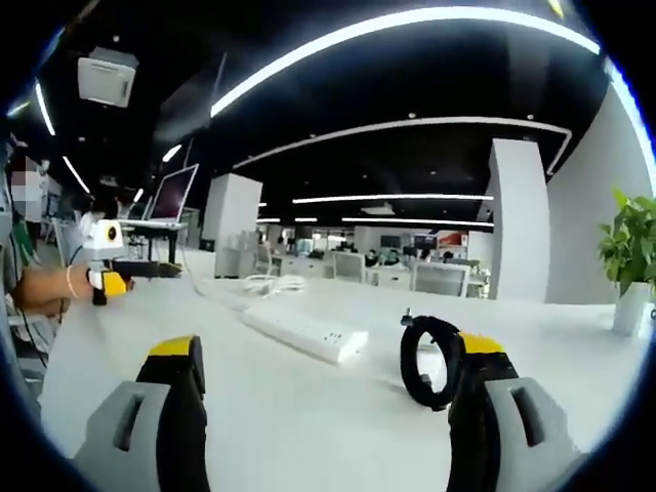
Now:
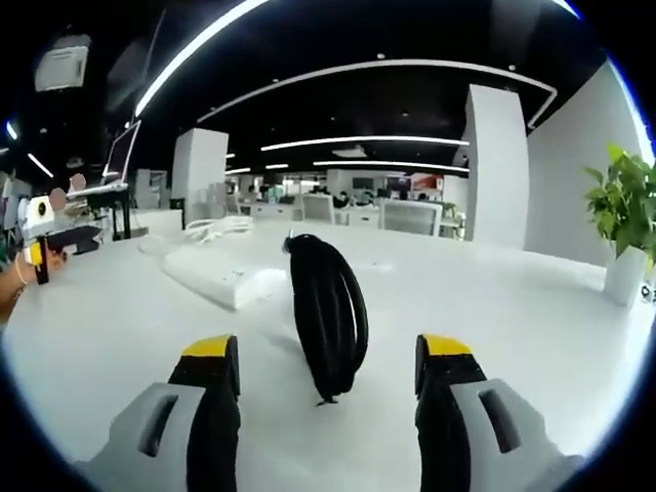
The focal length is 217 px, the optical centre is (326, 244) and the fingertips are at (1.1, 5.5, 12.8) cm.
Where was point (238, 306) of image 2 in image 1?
[340, 360]
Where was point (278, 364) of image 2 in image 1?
[381, 401]
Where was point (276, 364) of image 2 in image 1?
[379, 402]
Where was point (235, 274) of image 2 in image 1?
[334, 335]
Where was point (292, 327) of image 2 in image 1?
[392, 376]
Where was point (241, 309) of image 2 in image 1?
[342, 362]
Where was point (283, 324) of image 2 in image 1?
[378, 373]
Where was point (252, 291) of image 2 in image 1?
[349, 349]
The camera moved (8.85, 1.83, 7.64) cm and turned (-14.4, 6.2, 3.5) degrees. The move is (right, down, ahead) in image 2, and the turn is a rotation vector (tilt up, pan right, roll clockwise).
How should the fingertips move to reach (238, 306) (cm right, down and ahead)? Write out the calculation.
Same point in image 1: (340, 360)
Lens distortion: too large to triangulate
Depth by eye: about 21.0 cm
Right of the camera: about -9.4 cm
Down from the camera: about 6.6 cm
Offset = (right, down, depth) - fingertips = (-9.4, 6.6, 21.0) - (1.1, 5.5, 12.8) = (-10.5, 1.1, 8.2) cm
Between the fingers? no
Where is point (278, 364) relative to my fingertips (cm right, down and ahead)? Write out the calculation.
Same point in image 1: (381, 401)
Lens distortion: too large to triangulate
Depth by eye: about 14.5 cm
Right of the camera: about -3.7 cm
Down from the camera: about 9.2 cm
Offset = (right, down, depth) - fingertips = (-3.7, 9.2, 14.5) - (1.1, 5.5, 12.8) = (-4.8, 3.7, 1.7) cm
Between the fingers? no
